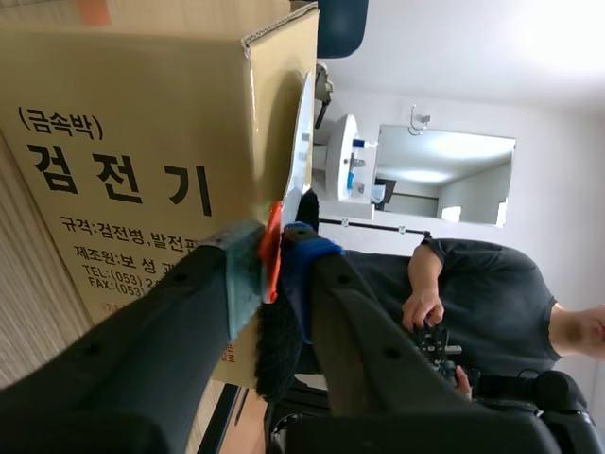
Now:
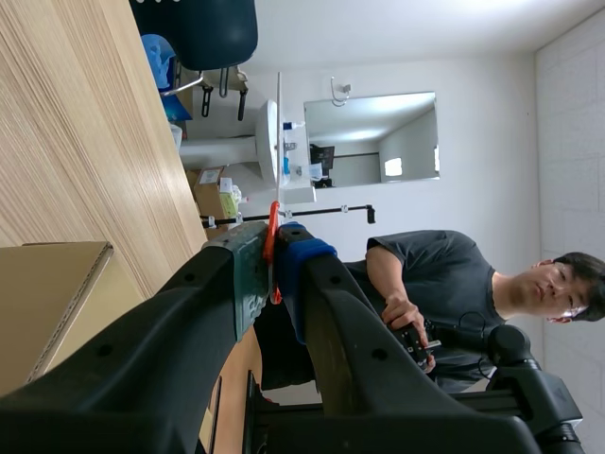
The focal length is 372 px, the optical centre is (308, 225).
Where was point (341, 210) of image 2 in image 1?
[398, 230]
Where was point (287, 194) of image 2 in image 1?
[346, 206]
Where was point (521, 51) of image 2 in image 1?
out of view
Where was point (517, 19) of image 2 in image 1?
out of view
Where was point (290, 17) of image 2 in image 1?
[389, 39]
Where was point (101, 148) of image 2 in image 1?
hidden
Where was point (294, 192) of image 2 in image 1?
[353, 206]
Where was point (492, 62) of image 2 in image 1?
[582, 122]
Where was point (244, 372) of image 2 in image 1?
hidden
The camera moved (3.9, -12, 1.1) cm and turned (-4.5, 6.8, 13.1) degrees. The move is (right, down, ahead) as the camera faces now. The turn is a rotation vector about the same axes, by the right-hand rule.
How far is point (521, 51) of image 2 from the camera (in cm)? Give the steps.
Match in image 1: out of view, so can't triangulate
Depth by eye ≈ 242.2 cm
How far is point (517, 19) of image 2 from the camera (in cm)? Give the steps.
Match in image 1: out of view, so can't triangulate
Depth by eye ≈ 200.3 cm
